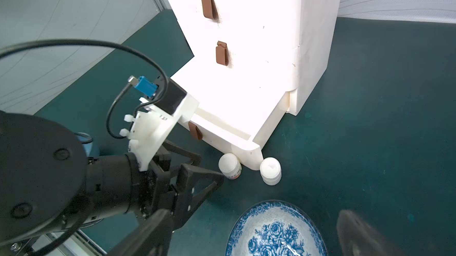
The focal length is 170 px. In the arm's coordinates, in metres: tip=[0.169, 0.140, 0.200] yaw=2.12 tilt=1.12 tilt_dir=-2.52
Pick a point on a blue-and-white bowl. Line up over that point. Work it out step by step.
Blue-and-white bowl: pixel (276, 247)
Going straight down, the gripper lands at: (268, 248)
Offset right in the image ≈ 0.010 m
Offset up in the image ≈ 0.002 m
Image right, in the arm's axes = (cos(yaw), sin(yaw)) = (cos(2.12), sin(2.12)) = (-0.522, 0.853)
Image up, in the arm's axes = (-sin(yaw), cos(yaw)) = (-0.853, -0.522)
Move = offset right × image right + offset up × image up = 0.010 × (-0.522, 0.853) + 0.002 × (-0.853, -0.522) = (-0.007, 0.007) m
New position = tip + move = (0.169, 0.140) + (-0.007, 0.007) = (0.162, 0.147) m
Distance to move = √((-0.007)² + 0.007²) = 0.010 m
Lined up already (within 0.02 m)? 0.010 < 0.02, so yes
